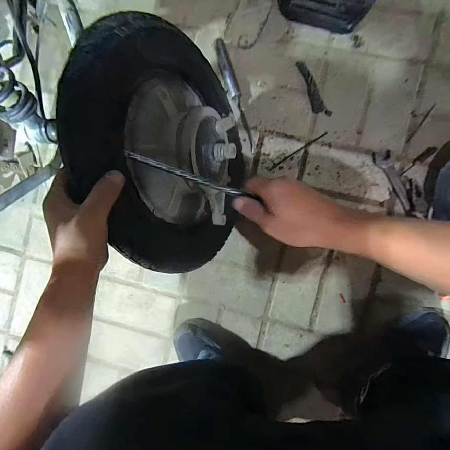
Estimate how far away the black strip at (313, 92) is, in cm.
56.4
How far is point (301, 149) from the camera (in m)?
0.572
